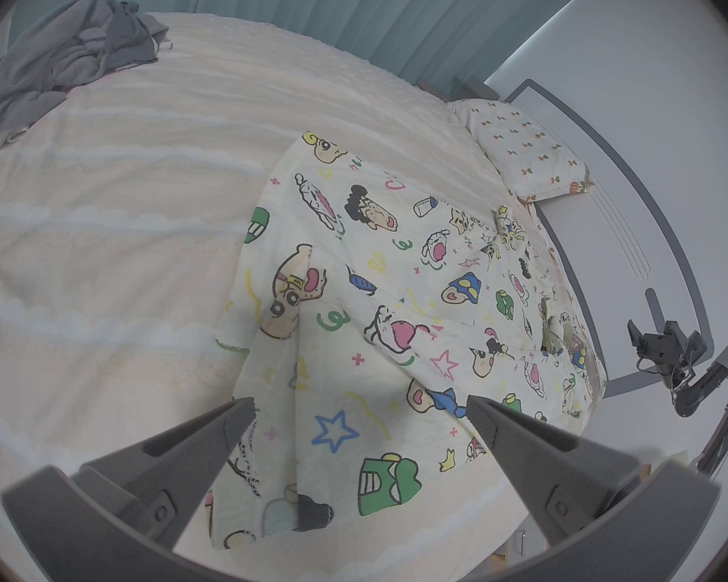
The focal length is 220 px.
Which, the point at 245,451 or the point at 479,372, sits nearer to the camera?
the point at 245,451

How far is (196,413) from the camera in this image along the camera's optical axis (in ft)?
0.30

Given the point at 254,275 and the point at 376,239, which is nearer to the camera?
the point at 254,275

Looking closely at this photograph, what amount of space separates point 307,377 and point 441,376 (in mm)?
92

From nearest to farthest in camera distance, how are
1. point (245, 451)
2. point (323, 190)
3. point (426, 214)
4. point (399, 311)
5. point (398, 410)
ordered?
point (245, 451) < point (398, 410) < point (399, 311) < point (323, 190) < point (426, 214)

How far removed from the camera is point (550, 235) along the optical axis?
753 mm

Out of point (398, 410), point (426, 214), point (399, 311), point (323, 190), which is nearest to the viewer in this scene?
point (398, 410)

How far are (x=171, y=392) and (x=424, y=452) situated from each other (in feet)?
0.50

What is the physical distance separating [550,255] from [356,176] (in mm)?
816

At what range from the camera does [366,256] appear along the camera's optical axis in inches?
7.46

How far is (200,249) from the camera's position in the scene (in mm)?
120

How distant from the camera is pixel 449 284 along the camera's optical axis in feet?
0.75

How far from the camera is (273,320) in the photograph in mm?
123

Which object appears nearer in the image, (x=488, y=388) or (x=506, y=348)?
(x=488, y=388)

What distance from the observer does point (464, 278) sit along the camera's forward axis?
22.9cm

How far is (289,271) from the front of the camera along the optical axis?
142mm

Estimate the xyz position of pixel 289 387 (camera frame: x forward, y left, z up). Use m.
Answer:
(0.106, 0.038, -0.049)

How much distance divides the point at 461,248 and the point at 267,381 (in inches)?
10.21

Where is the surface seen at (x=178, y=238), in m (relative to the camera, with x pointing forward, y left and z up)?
(0.116, 0.119, 0.034)

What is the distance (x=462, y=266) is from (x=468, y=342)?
10.7 centimetres

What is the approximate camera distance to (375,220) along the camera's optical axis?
0.21 m

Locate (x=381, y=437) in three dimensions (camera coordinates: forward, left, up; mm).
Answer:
(114, -10, -84)

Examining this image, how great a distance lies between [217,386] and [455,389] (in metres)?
0.15
